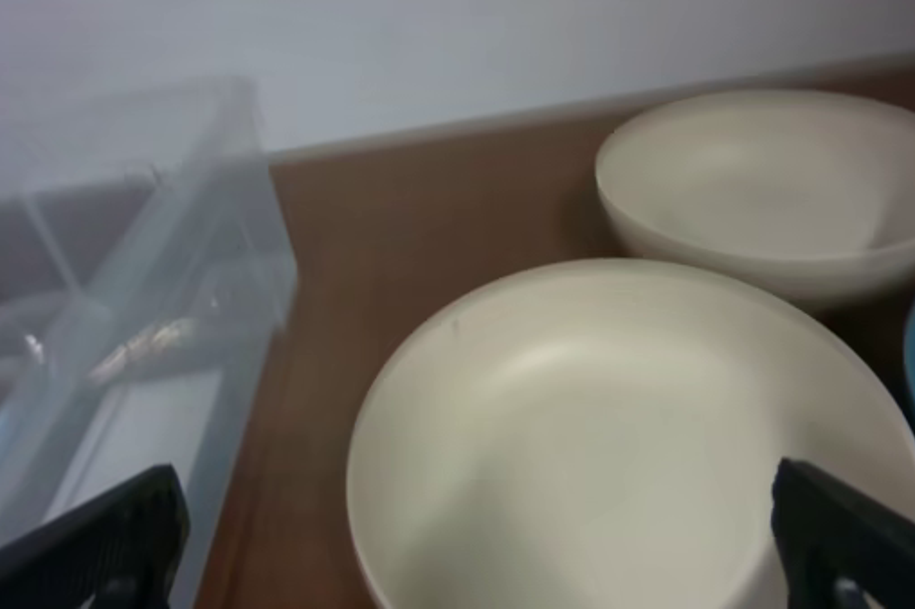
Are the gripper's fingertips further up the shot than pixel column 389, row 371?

no

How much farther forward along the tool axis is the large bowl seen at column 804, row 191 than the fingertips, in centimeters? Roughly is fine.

32

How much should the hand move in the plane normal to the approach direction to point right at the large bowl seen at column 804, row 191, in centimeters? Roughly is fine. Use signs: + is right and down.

23, 4

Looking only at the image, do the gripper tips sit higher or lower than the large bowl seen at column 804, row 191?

lower

